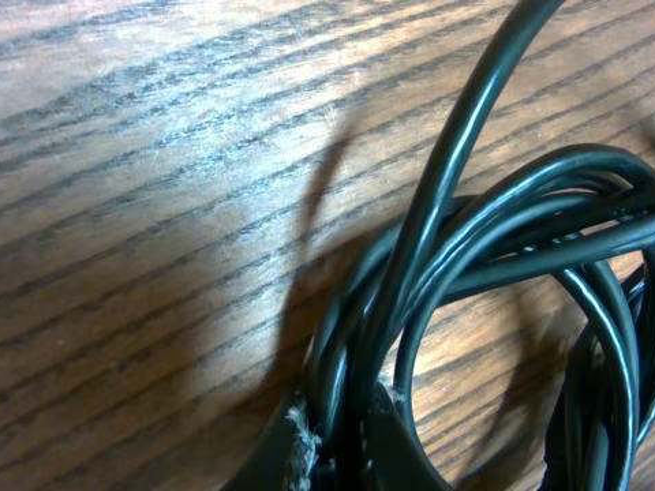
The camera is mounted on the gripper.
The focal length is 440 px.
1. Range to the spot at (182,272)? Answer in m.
0.091 m
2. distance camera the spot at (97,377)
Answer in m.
0.086 m
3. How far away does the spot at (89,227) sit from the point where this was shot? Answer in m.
0.085 m
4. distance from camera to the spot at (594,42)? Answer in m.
0.133 m
